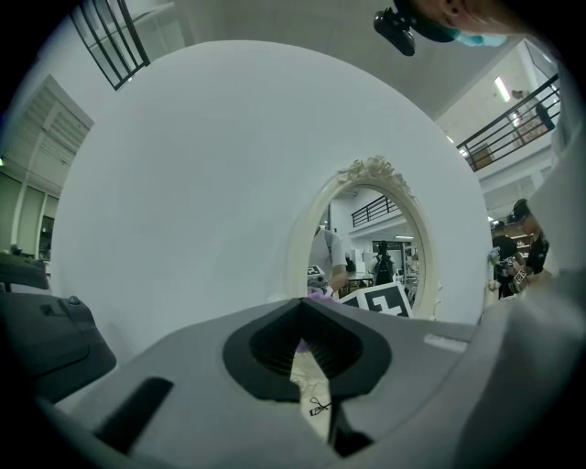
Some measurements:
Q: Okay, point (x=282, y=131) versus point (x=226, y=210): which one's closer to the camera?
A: point (x=226, y=210)
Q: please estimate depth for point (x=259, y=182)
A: approx. 32.8 centimeters
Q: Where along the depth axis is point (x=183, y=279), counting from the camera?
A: approx. 25.9 centimeters
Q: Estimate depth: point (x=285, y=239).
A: approx. 32.0 centimeters
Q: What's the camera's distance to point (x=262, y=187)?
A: approx. 32.8 centimeters
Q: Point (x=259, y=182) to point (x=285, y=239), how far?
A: approx. 15.6 centimeters
